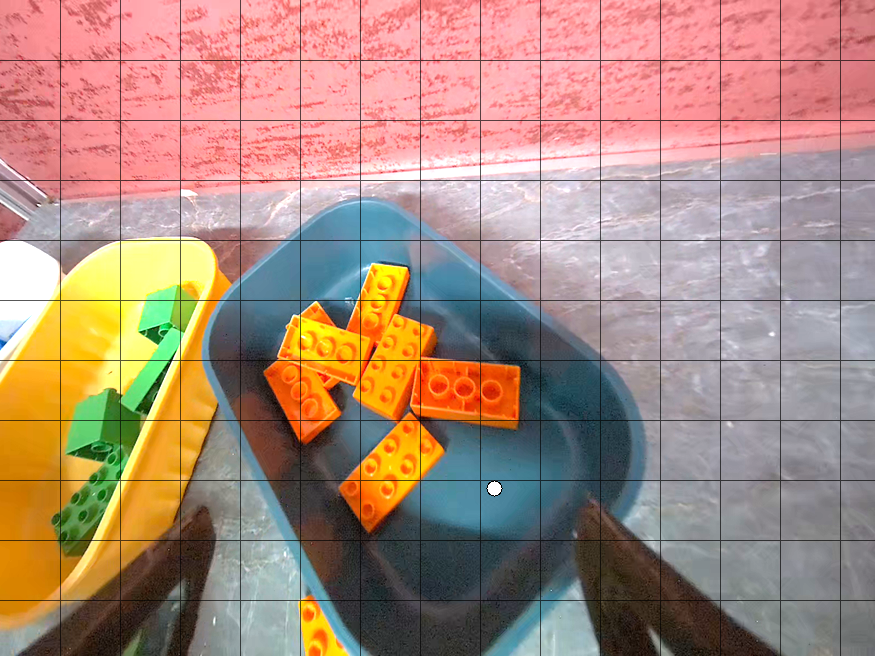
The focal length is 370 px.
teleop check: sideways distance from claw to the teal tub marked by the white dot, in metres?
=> 0.064 to the right
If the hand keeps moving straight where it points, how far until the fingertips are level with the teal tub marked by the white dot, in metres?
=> 0.089
